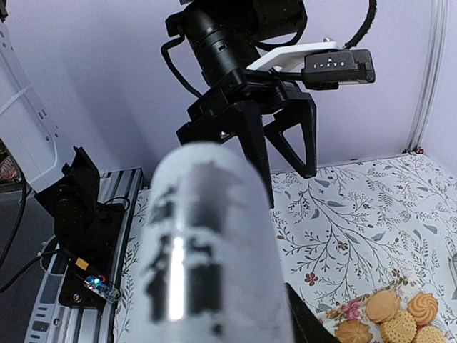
Query: Would nudging the golden cookie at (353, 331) a little to the left in the camera's view make the gap between the golden cookie and the gripper smaller or larger?
A. larger B. smaller
Result: B
Query: Which of the image's two halves, right or left, should you print if you want the golden cookie out of the print?
A. left B. right
Result: A
Query: Nudging the floral tray at (407, 289) so it sits further from the image's vertical centre line means moving it which way, left or right?
A. right B. left
Result: A
